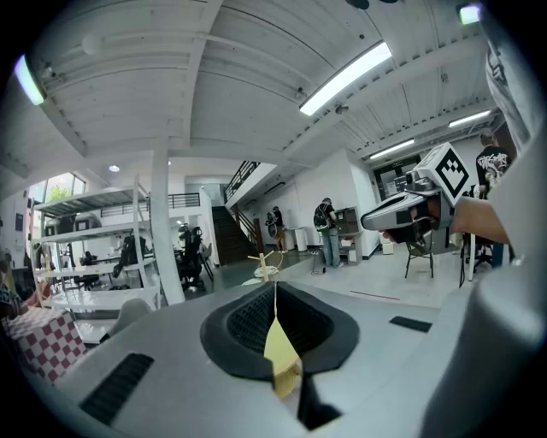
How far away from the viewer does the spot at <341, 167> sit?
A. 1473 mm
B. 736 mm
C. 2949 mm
C
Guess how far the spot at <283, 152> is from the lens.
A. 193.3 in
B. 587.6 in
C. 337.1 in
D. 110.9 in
D
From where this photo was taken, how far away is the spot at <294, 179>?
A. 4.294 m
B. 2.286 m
A
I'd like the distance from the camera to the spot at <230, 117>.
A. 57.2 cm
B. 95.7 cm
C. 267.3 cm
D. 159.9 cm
D
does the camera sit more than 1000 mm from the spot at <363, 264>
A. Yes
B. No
A
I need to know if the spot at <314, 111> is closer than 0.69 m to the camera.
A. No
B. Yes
A
